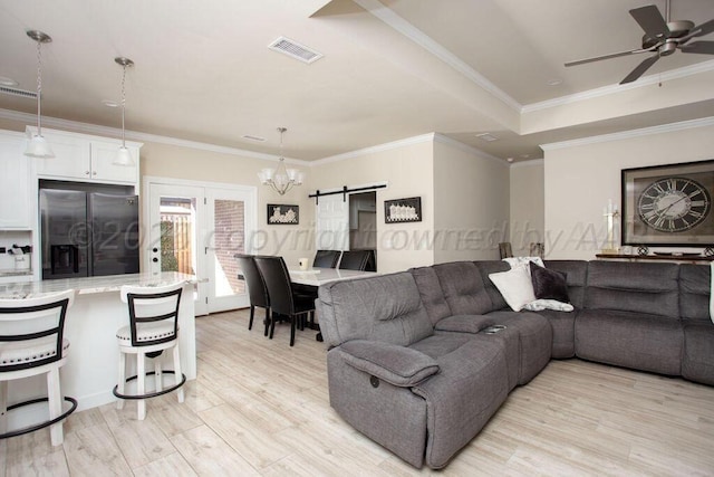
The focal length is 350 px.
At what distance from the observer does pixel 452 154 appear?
5.34 metres

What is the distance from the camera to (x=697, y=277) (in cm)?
310

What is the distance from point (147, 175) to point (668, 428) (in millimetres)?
5997

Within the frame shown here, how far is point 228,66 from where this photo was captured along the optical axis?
118 inches

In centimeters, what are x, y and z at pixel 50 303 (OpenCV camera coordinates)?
(-172, 36, 198)

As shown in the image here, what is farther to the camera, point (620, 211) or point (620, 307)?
point (620, 211)

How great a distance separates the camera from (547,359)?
10.2 feet

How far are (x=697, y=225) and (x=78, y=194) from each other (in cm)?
721

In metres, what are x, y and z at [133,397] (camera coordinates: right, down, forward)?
(-1.49, 1.05, 2.34)

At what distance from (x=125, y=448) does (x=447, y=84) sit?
12.7 feet

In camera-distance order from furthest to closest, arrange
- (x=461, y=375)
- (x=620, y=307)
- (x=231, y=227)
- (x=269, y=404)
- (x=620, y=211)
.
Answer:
(x=231, y=227) > (x=620, y=211) > (x=620, y=307) > (x=269, y=404) > (x=461, y=375)

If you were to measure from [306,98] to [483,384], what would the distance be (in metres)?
3.12

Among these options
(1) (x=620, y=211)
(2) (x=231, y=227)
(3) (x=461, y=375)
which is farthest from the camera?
(2) (x=231, y=227)

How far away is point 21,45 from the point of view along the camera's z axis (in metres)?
2.62

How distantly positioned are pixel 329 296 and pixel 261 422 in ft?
3.12

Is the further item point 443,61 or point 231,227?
point 231,227

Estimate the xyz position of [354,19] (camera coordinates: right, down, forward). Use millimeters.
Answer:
(-20, -1604, 2578)

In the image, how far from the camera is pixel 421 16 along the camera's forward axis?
287cm

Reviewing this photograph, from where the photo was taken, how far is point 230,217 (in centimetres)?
590

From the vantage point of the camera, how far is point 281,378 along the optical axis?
305 centimetres

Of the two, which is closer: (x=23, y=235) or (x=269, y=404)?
(x=269, y=404)

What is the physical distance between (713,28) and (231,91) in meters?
3.71

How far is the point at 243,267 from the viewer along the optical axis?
14.8 feet
